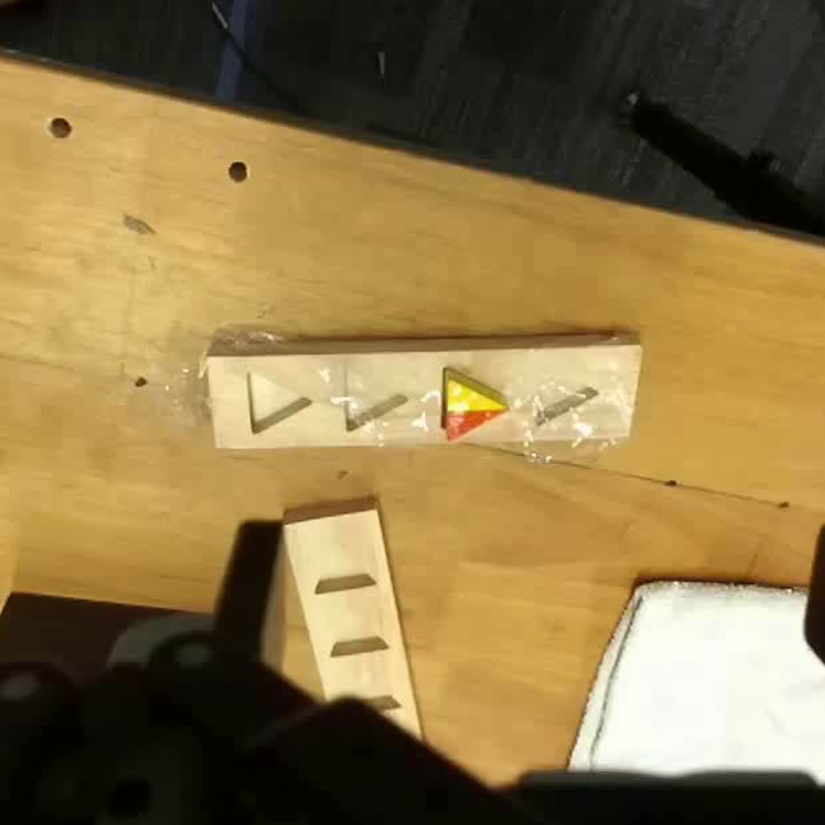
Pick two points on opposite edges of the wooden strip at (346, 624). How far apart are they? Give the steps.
Real span ≈ 5.3 cm
Edge pixels: (308, 632), (398, 614)
Span in pixels = sqrt((398 - 308)^2 + (632 - 614)^2) = 92 px
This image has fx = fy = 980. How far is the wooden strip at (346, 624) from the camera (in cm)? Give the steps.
Depth = focal length * real span / span in pixels = 980 * 5.3 / 92 = 56.5 cm
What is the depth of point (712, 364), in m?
0.51
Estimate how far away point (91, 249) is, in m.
0.46
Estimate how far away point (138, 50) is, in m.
1.26
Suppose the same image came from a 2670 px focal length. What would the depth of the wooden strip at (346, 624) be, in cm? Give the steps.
Depth = focal length * real span / span in pixels = 2670 * 5.3 / 92 = 153.8 cm
